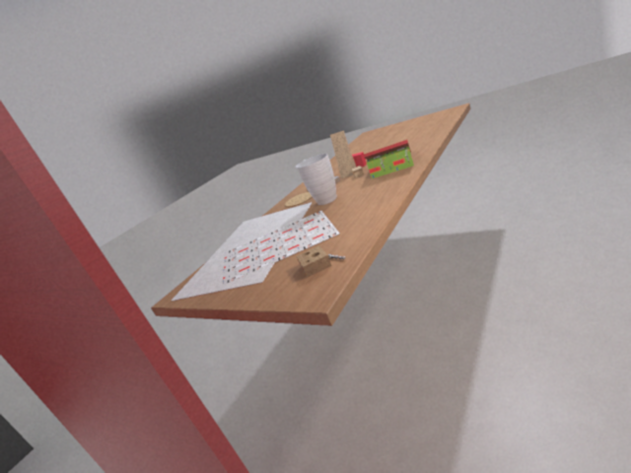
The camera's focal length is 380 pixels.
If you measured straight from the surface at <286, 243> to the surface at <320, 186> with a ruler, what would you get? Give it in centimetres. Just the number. 22.7
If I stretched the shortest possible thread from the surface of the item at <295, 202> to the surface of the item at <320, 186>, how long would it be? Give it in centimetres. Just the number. 6.1
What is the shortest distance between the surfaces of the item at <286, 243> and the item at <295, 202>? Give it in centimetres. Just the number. 14.8
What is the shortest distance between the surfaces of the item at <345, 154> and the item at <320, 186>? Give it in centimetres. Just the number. 15.8
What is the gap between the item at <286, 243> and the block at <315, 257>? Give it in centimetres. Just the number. 7.2
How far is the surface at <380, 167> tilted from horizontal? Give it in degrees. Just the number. 90
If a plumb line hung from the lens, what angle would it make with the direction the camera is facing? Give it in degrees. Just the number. 68
